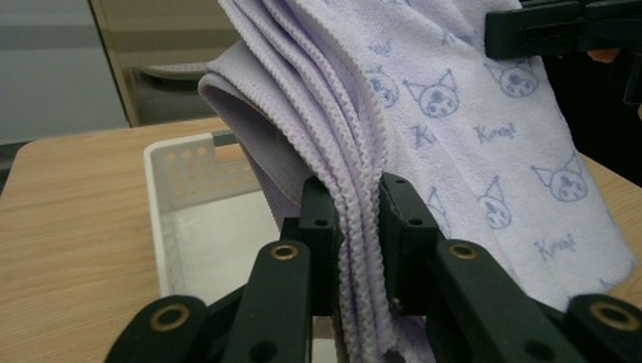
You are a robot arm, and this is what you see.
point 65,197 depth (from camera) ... 14.2 in
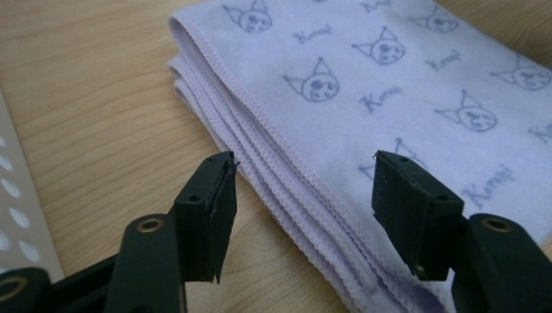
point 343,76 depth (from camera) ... 5.9 in
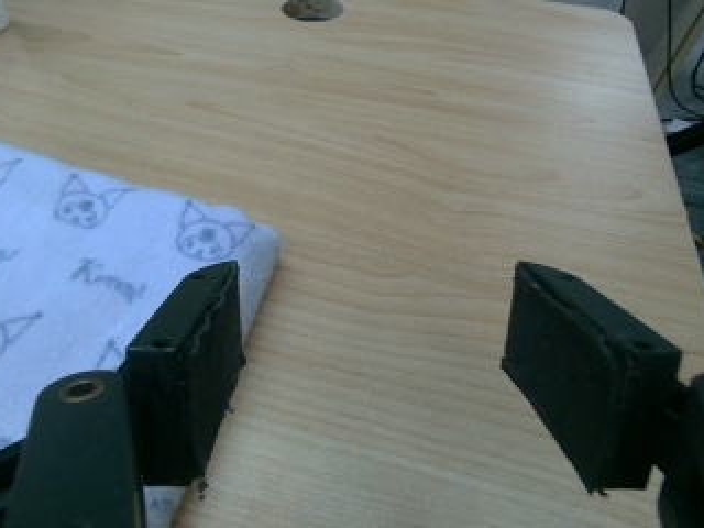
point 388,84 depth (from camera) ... 12.1 in
